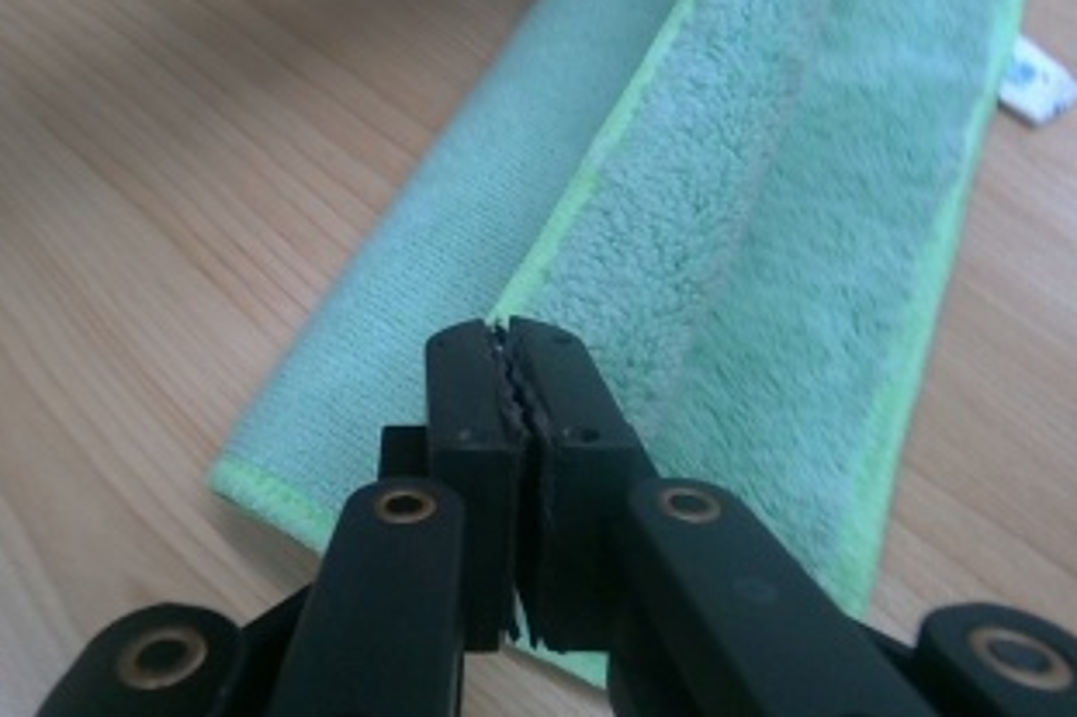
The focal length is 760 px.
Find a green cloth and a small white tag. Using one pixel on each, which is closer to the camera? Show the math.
Green cloth: pixel (683, 192), depth ~ 17.1 cm
Small white tag: pixel (1037, 91), depth ~ 20.8 cm
Compare the depths: 17.1 < 20.8
Answer: green cloth
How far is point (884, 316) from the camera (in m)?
0.17
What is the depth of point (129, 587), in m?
0.15
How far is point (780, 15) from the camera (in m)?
0.19
